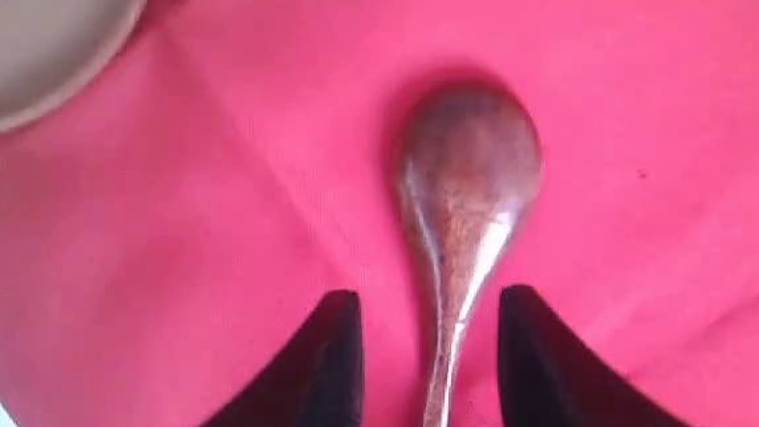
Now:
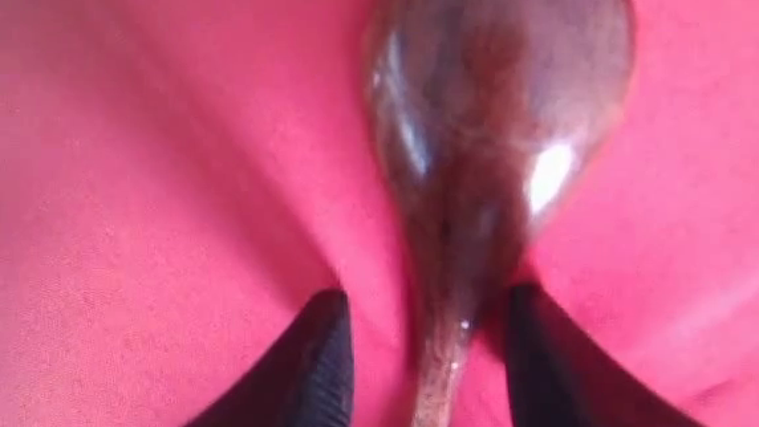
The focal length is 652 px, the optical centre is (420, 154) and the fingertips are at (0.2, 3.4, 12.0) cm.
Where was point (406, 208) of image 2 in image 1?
[419, 250]
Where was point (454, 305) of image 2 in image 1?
[449, 310]
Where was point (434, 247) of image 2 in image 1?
[436, 270]
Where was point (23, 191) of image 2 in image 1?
[181, 237]
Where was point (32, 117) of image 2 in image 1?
[191, 190]
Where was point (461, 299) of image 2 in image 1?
[453, 306]
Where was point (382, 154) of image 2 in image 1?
[404, 216]
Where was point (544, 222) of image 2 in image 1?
[500, 256]
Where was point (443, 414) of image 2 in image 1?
[445, 403]
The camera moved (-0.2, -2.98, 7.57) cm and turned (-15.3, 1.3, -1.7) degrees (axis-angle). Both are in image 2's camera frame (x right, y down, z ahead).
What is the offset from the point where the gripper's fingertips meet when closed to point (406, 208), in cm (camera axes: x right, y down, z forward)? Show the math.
Same point in image 1: (419, 250)
Lens distortion: small
Corrected for the turn = (419, 250) rotated by (15.3, -1.3, 1.7) degrees = (404, 75)
Parallax in y = 75 − 208 = -133 px
Pixels from centre = 75 − 154 = -79 px
Depth = (focal length × move down − pixels from centre × move ahead) ÷ parallax = (652 × (-2.98) − (-79) × 7.57) ÷ (-133) = (-1942.96 − (-598.03)) ÷ (-133) = -1344.93 ÷ (-133) = 10.1 cm
Right of the camera = (x − centre x) × depth ÷ focal length = (406 − 420) × 10.1 ÷ 652 = -0.2 cm
Down from the camera = (y − centre y) × depth ÷ focal length = (208 − 154) × 10.1 ÷ 652 = 0.8 cm
Offset = (right, down, depth) − fingertips = (-0.2, 0.8, 10.1) − (0.2, 3.4, 12.0) = (-0.4, -2.6, -1.9) cm
Would closing now pinch that exact spot? no
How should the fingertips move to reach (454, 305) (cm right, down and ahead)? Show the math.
Same point in image 1: (449, 310)
Lens distortion: small
Corrected for the turn = (449, 310) rotated by (15.3, -1.3, 1.7) degrees = (432, 134)
Parallax in y = 134 − 305 = -171 px
Pixels from centre = 134 − 154 = -20 px
Depth = (focal length × move down − pixels from centre × move ahead) ÷ parallax = (652 × (-2.98) − (-20) × 7.57) ÷ (-171) = (-1942.96 − (-151.4)) ÷ (-171) = -1791.56 ÷ (-171) = 10.5 cm
Right of the camera = (x − centre x) × depth ÷ focal length = (454 − 420) × 10.5 ÷ 652 = 0.5 cm
Down from the camera = (y − centre y) × depth ÷ focal length = (305 − 154) × 10.5 ÷ 652 = 2.4 cm
Offset = (right, down, depth) − fingertips = (0.5, 2.4, 10.5) − (0.2, 3.4, 12.0) = (0.3, -1.0, -1.5) cm
Would closing now pinch that exact spot? maybe
